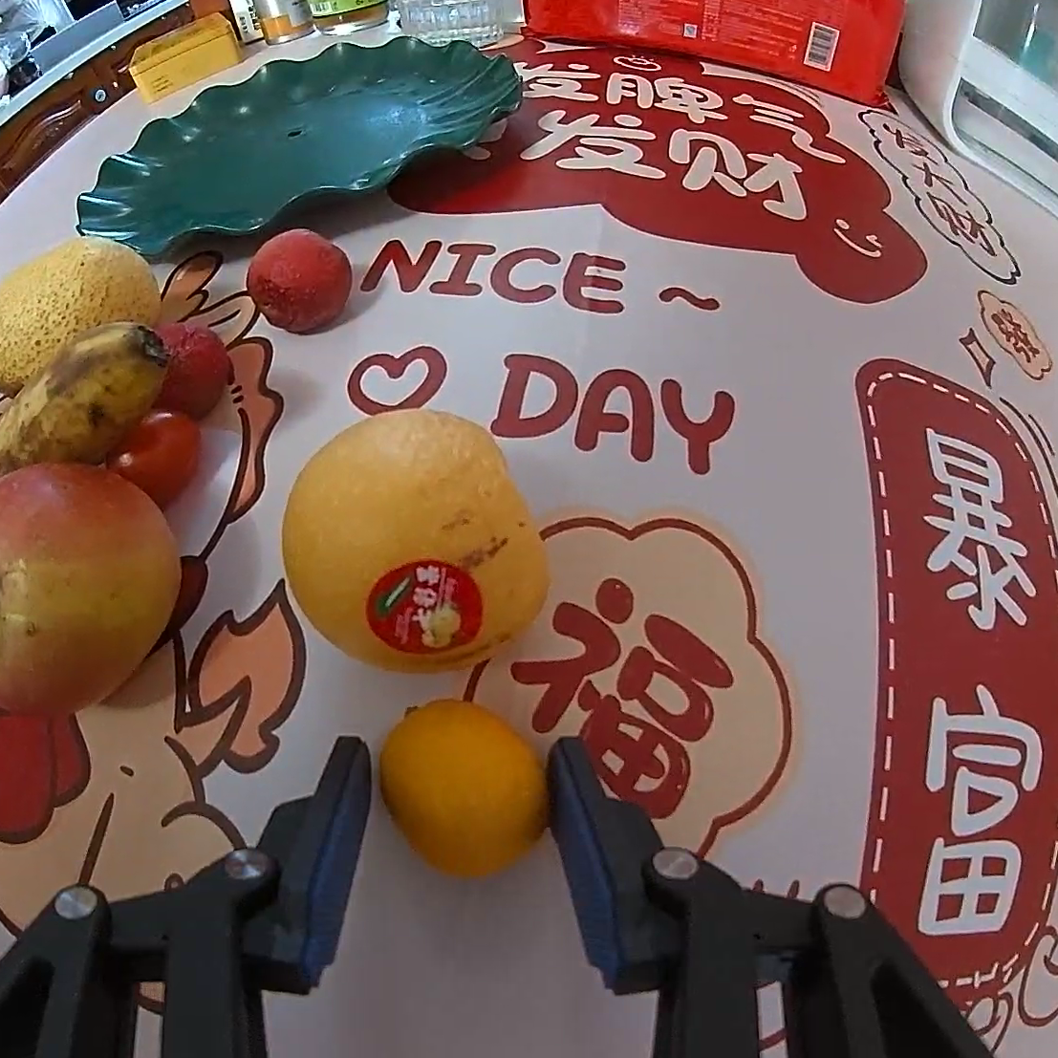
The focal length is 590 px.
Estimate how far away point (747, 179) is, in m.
0.197
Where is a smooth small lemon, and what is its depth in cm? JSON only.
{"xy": [463, 786], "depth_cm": 10.4}
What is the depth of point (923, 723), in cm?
11.9
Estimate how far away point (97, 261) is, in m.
0.133
